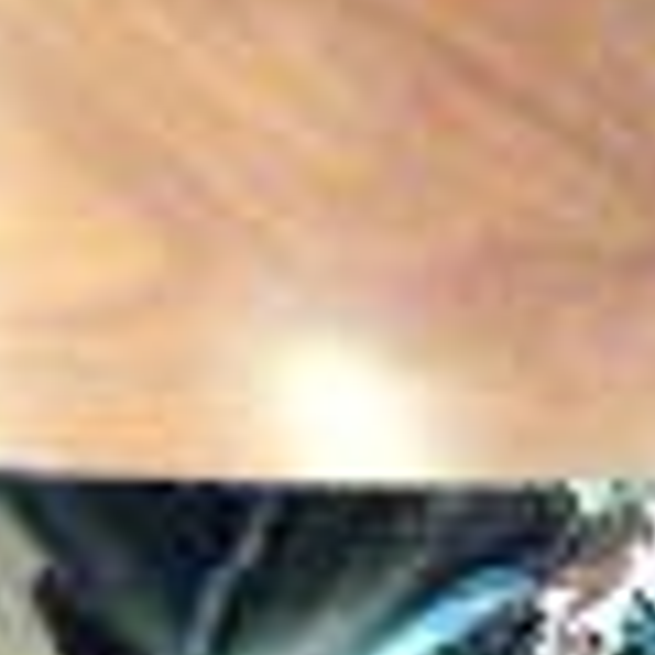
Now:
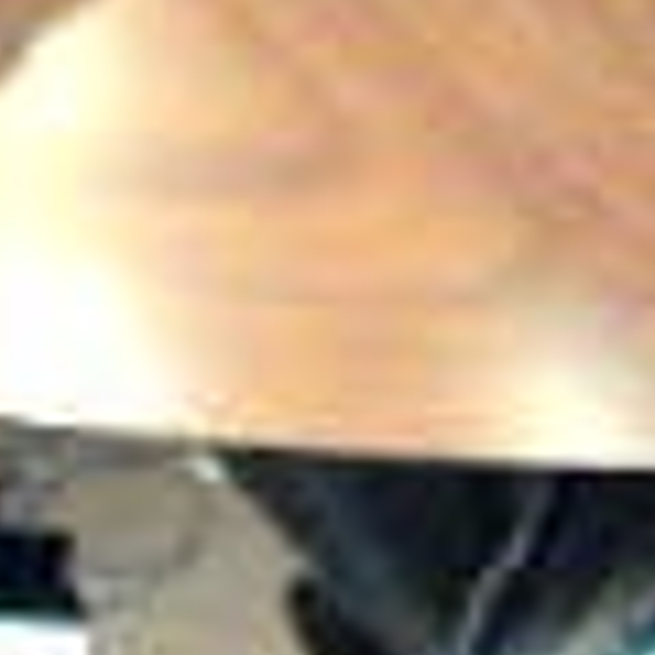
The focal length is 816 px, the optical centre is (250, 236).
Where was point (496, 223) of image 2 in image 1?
[148, 241]
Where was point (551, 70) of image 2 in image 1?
[209, 92]
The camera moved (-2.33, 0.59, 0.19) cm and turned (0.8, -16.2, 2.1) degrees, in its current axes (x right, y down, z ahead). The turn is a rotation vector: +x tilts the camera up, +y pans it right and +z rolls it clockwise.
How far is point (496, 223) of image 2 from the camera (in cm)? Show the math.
In image 1: (148, 241)
Lens distortion: small
Without the rotation = (148, 241) rotated by (-0.8, 16.2, -2.1) degrees = (381, 252)
Disparity in x = 381 - 496 = -115 px
Pixels from centre = 381 - 250 = 131 px
Depth = (focal length × move right - pixels from centre × move ahead) / disparity = (816 × (-2.33) - 131 × 0.19) / (-115) = (-1901.28 - 24.89) / (-115) = -1926.17 / (-115) = 16.7 cm
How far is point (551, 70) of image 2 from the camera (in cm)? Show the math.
In image 1: (209, 92)
Lens distortion: too large to triangulate
Estimated depth ≈ 15.4 cm
